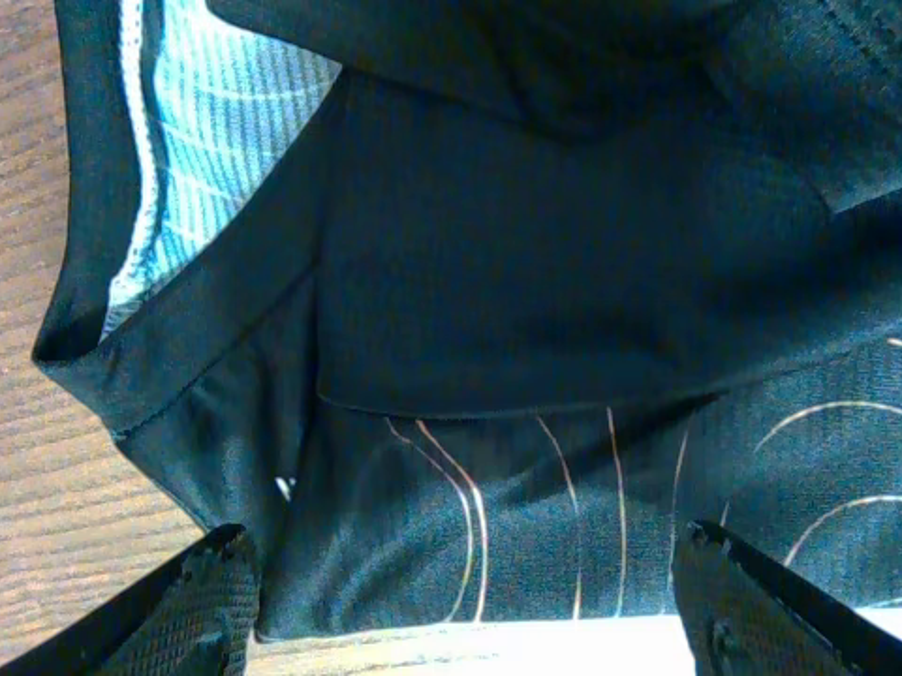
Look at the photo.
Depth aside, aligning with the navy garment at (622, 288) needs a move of 2.6 cm right and 3.5 cm up.
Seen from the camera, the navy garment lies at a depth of 10.1 cm.
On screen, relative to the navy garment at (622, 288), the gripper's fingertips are lower.
